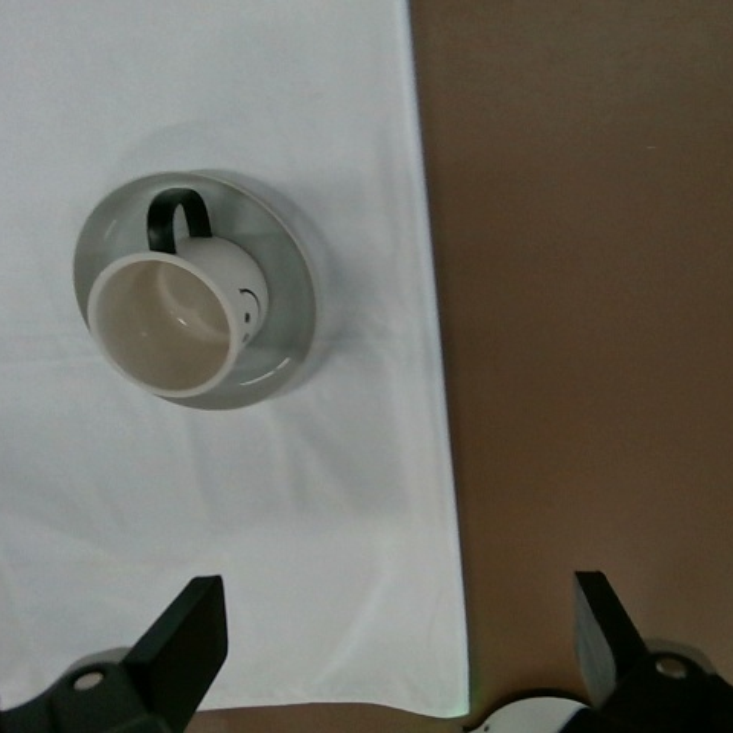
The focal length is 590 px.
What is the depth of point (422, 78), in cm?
38.3
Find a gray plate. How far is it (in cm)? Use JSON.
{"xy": [115, 232], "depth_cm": 42.4}
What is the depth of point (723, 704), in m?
0.10
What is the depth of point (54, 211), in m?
0.43
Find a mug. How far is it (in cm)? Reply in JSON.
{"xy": [176, 309], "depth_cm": 45.4}
